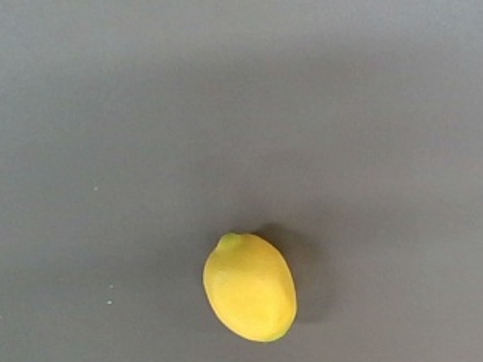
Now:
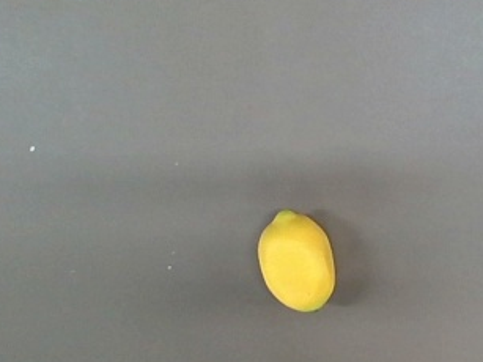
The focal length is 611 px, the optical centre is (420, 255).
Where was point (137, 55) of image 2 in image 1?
[25, 64]
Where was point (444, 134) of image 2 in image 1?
[404, 126]
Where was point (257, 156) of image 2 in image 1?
[189, 170]
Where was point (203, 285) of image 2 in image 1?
[151, 317]
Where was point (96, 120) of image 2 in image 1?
out of view
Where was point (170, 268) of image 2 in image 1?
[110, 302]
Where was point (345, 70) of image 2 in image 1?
[279, 60]
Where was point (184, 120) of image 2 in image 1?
[97, 136]
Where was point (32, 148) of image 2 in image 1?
out of view
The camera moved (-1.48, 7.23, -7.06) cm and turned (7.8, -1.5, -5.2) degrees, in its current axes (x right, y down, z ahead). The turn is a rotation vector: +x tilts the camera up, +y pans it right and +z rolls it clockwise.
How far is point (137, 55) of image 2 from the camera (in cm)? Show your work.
Same point in image 1: (25, 64)
Lens distortion: too large to triangulate
Depth by eye: about 52.7 cm
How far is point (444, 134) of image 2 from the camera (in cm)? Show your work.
Same point in image 1: (404, 126)
Lens distortion: small
Without the rotation = (404, 126) rotated by (-7.8, 1.5, 5.2) degrees = (428, 211)
Shift in y = 211 - 134 = 77 px
Pixels from centre = 211 - 255 = -44 px
Depth = (focal length * move down - pixels from centre * move ahead) / shift = (611 * 7.23 - (-44) * (-7.06)) / 77 = (4417.53 - 310.64) / 77 = 4106.89 / 77 = 53.3 cm
